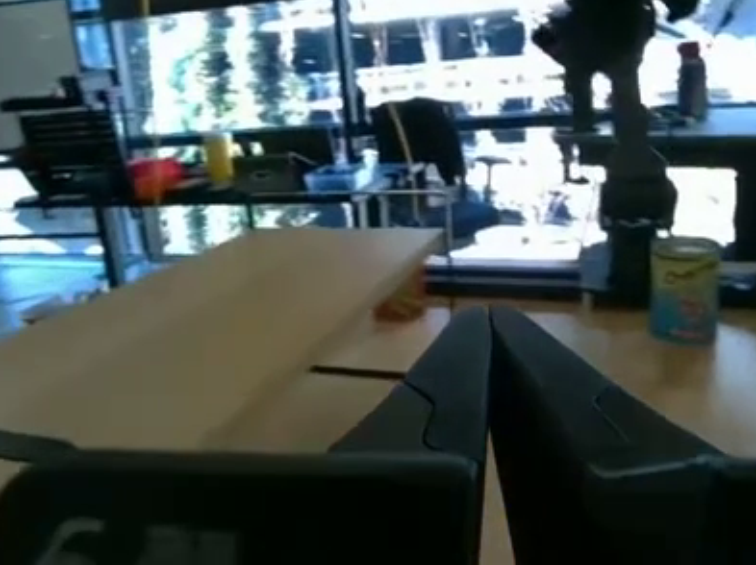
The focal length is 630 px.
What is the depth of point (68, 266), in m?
3.652
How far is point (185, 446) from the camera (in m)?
0.235
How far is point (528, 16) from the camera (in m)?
2.958
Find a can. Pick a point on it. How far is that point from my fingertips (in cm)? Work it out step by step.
Where the fingertips would meet: pixel (482, 333), depth: about 11.0 cm
Can: pixel (685, 258), depth: about 61.7 cm
Ahead = object depth - fingertip depth = 61.7 - 11.0 = 50.7 cm
Right of the fingertips: about 24.9 cm
Down from the fingertips: about 1.5 cm
Straight-line distance = sqrt(ahead^2 + right^2 + down^2) = sqrt(50.7^2 + 24.9^2 + 1.5^2) = 56.5 cm
